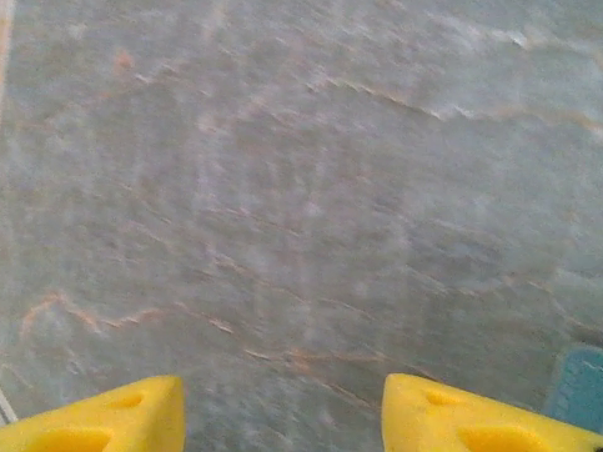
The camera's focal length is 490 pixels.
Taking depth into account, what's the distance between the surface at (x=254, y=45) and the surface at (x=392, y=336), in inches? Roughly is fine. The distance is about 5 inches.
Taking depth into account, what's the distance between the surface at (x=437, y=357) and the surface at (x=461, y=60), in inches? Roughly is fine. The distance is about 3 inches.
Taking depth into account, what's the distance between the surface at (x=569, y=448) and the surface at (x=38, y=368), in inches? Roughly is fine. The distance is about 14 inches.
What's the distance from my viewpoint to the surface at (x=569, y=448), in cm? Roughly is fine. Maybe 7 centimetres.
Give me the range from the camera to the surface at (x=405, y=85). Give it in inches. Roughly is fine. It's 6 inches away.
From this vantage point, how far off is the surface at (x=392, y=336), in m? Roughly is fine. Approximately 0.16 metres.
